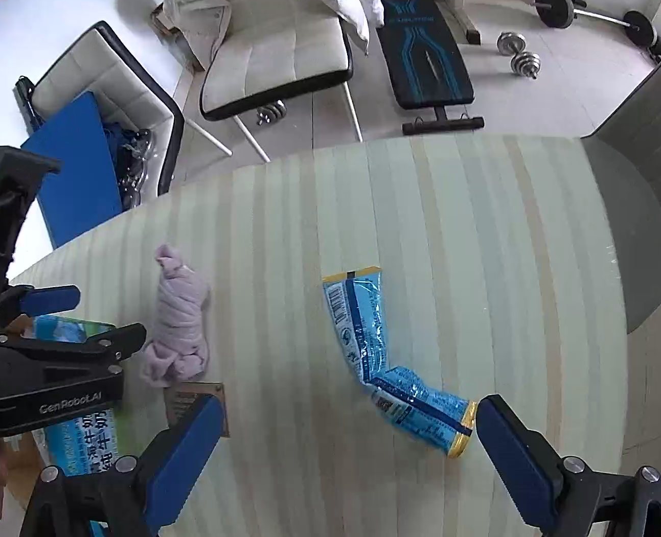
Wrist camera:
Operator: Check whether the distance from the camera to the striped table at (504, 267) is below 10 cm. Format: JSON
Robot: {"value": false}
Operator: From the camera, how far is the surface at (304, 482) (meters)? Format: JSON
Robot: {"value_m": 0.202}
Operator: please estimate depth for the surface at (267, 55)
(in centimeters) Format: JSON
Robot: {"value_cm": 71.6}
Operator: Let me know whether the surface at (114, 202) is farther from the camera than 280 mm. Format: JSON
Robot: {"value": true}
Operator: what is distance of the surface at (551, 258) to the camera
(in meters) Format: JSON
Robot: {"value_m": 0.193}
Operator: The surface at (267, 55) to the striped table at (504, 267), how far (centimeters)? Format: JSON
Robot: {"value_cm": 84.5}
